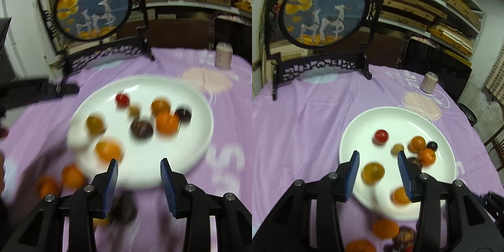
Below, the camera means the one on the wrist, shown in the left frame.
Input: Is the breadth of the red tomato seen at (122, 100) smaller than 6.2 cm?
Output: yes
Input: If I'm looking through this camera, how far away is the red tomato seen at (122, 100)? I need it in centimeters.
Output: about 27.2 cm
